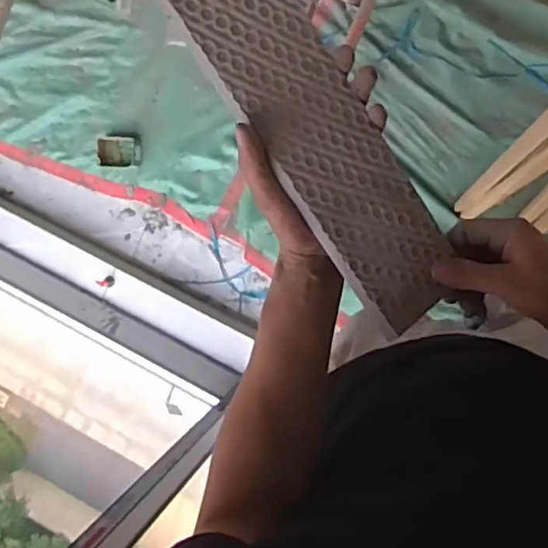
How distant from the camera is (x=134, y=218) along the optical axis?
6.059ft

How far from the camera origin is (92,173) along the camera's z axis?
189.3 centimetres

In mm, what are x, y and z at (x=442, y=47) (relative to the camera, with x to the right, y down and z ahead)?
(459, -616, 1565)

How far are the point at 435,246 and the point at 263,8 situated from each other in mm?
263

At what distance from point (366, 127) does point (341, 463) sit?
0.306 m

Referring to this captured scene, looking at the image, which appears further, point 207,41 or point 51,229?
point 51,229

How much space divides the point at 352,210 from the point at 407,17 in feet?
4.161

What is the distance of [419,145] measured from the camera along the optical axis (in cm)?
161.5

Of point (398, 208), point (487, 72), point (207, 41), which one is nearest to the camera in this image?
point (207, 41)

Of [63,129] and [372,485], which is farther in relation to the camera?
[63,129]

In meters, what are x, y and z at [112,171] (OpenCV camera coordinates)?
(-0.495, -0.319, 1.862)

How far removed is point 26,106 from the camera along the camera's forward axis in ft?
6.383

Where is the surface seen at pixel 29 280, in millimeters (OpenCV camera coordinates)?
(-731, 12, 1867)

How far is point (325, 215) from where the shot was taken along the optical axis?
0.525 meters

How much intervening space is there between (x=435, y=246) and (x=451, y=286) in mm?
40

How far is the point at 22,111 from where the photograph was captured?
195.5 cm

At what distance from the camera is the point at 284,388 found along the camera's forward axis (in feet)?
1.802

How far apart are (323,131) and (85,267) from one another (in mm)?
1430

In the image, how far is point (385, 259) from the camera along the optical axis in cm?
54.7

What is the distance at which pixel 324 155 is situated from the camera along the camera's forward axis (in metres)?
0.520

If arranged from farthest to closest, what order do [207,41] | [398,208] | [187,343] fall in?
[187,343], [398,208], [207,41]

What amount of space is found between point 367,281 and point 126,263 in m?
1.399

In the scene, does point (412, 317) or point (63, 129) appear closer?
point (412, 317)
